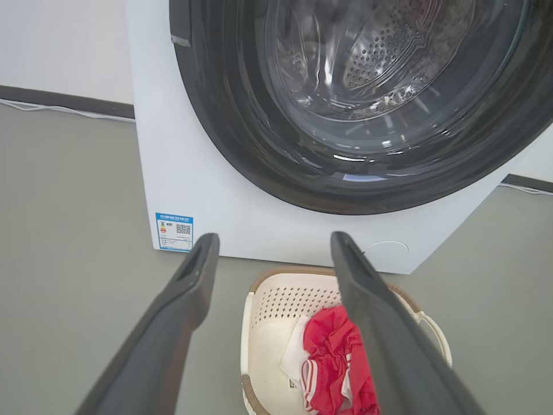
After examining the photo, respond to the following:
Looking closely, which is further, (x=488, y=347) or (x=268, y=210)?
(x=488, y=347)

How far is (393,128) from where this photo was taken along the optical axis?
1.376 ft

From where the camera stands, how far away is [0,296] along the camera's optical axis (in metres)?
0.490

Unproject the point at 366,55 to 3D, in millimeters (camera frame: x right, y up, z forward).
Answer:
(122, 208, 375)

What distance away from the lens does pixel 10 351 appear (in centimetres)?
43.8

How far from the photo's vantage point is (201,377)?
464 mm

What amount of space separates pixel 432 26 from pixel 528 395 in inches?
28.19

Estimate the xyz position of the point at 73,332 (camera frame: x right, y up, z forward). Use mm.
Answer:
(-344, -213, 475)

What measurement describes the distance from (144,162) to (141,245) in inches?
10.01

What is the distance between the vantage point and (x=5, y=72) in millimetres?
839

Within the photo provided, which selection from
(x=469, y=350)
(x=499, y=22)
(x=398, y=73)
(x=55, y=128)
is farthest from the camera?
(x=55, y=128)

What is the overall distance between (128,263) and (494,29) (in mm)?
707

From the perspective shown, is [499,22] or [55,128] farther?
[55,128]

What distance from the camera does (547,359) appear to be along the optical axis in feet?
2.004

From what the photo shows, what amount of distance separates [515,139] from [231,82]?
388mm

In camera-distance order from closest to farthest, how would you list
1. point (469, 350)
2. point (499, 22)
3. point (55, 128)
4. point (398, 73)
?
point (499, 22), point (398, 73), point (469, 350), point (55, 128)

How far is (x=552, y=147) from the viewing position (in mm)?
975

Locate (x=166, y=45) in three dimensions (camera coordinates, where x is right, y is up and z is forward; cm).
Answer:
(-12.6, 18.5, 31.4)

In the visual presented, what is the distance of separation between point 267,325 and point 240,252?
0.156 m

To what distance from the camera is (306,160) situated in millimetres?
417

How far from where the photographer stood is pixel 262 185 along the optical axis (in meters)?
0.436

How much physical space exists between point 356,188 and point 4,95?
1152 millimetres

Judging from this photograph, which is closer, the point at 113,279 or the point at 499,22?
the point at 499,22
